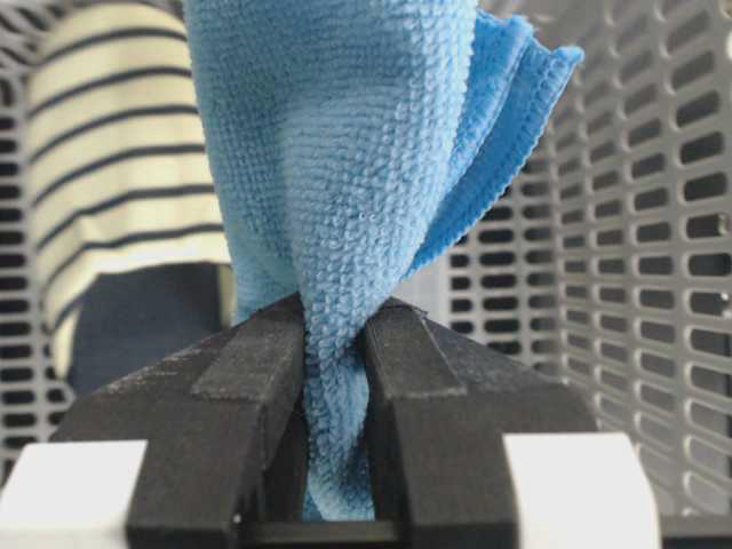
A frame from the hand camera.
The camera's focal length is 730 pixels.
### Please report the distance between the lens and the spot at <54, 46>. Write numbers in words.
three hundred twenty-three millimetres

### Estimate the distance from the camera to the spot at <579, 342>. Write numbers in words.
three hundred ninety-one millimetres

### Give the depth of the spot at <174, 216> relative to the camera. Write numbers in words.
two hundred ninety-one millimetres

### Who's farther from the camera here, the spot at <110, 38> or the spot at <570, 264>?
the spot at <570, 264>

